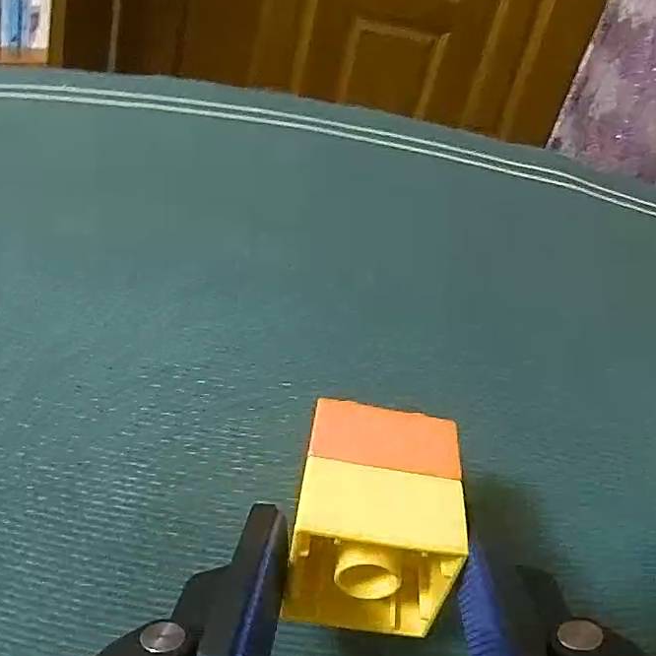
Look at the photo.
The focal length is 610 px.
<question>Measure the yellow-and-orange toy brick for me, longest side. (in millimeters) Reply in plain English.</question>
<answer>I'd put the yellow-and-orange toy brick at 48 mm.</answer>
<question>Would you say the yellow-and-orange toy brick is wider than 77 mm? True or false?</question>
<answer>False</answer>
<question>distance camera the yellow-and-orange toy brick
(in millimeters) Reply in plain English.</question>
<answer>It's roughly 110 mm from the lens.</answer>
